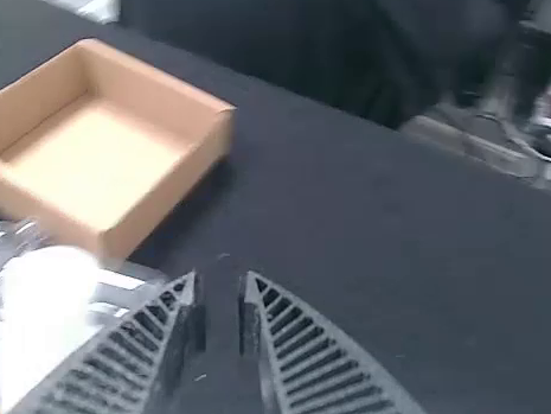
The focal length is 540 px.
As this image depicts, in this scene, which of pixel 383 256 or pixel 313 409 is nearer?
pixel 313 409

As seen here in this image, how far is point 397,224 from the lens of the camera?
0.422 m

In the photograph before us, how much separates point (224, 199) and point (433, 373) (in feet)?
0.614

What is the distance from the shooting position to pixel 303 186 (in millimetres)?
432

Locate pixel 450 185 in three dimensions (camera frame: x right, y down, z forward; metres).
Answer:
(0.144, -0.018, 0.454)

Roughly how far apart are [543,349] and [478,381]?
5.6 cm

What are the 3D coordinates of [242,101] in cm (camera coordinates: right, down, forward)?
(-3.0, -9.6, 48.3)

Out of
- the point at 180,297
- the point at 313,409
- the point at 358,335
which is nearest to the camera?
the point at 313,409

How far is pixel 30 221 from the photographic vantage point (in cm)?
34.7

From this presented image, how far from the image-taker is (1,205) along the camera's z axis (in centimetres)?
35.8

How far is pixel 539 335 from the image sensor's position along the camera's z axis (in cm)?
38.2

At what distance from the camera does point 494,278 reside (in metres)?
0.406

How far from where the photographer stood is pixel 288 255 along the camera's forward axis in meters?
0.390

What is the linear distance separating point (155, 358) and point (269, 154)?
35.6 cm

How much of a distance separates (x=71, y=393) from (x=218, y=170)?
1.138 feet

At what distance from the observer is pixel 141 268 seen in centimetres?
36.2

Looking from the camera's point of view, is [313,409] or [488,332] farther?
[488,332]

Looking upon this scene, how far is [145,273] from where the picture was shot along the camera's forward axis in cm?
35.9

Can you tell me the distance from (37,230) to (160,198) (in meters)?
0.084

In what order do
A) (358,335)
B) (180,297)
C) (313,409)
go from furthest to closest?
(358,335), (180,297), (313,409)

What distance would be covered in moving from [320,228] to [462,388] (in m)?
0.141

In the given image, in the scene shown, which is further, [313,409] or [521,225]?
[521,225]

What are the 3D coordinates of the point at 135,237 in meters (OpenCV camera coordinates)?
(-0.096, 0.021, 0.366)
